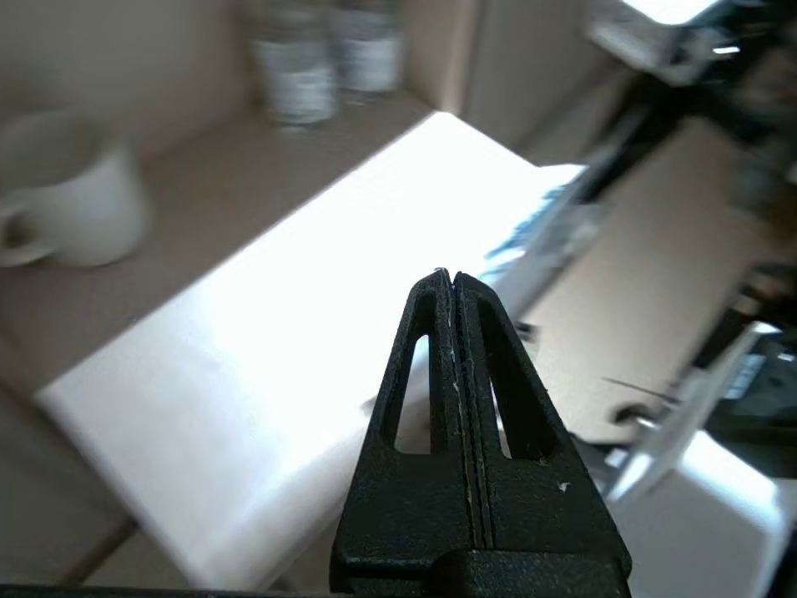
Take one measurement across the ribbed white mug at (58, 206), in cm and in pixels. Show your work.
Physical span ≈ 12.5 cm
Edges: (58, 110), (58, 261)
Span in the image = 261 - 110 = 151 px
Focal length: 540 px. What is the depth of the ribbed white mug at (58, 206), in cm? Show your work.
Distance from the camera = focal length · physical span / span in the image = 540 · 12.5 / 151 = 44.7 cm
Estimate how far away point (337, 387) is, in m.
0.417
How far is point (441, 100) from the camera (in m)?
0.589
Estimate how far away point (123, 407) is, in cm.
39.6
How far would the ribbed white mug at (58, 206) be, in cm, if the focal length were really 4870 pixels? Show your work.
Distance from the camera = focal length · physical span / span in the image = 4870 · 12.5 / 151 = 403.1 cm
